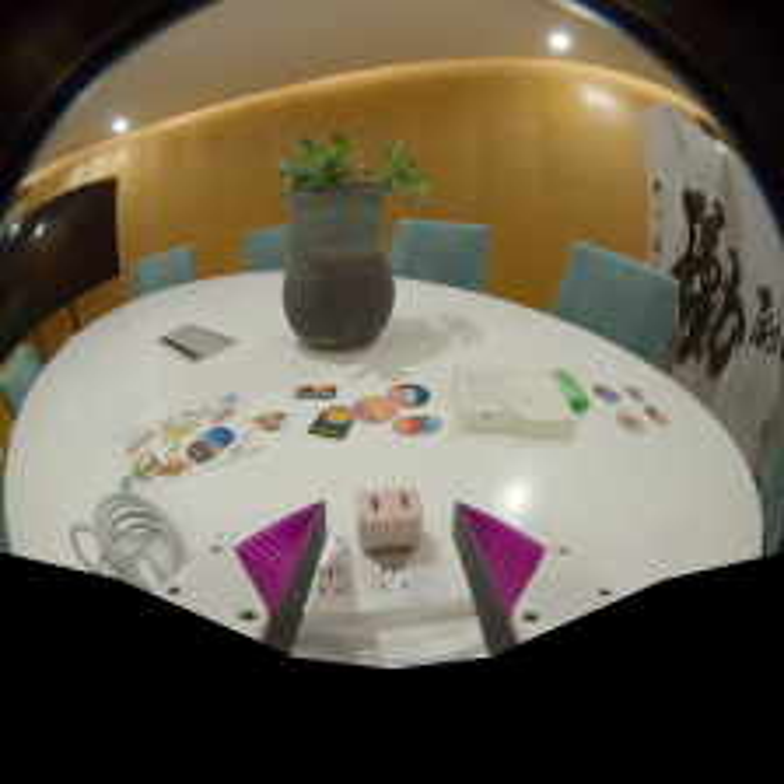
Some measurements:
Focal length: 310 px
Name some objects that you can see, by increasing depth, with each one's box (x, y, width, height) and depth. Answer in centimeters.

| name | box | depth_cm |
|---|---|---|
| white power strip | [158, 542, 112, 98] | 7.2 |
| green plant | [276, 133, 162, 73] | 32.8 |
| sticker sheet | [119, 396, 143, 98] | 34.0 |
| colorful round sticker | [392, 416, 49, 18] | 36.2 |
| colorful round sticker | [616, 410, 28, 24] | 36.2 |
| colorful round sticker | [354, 396, 45, 28] | 39.3 |
| colorful round sticker | [388, 385, 42, 21] | 41.3 |
| gray ceramic vase | [280, 182, 116, 172] | 43.2 |
| gray notebook | [158, 326, 80, 38] | 57.8 |
| teal chair | [553, 242, 126, 126] | 86.8 |
| teal chair | [130, 245, 66, 53] | 128.4 |
| teal chair | [388, 220, 102, 70] | 134.0 |
| teal chair | [245, 224, 42, 49] | 143.2 |

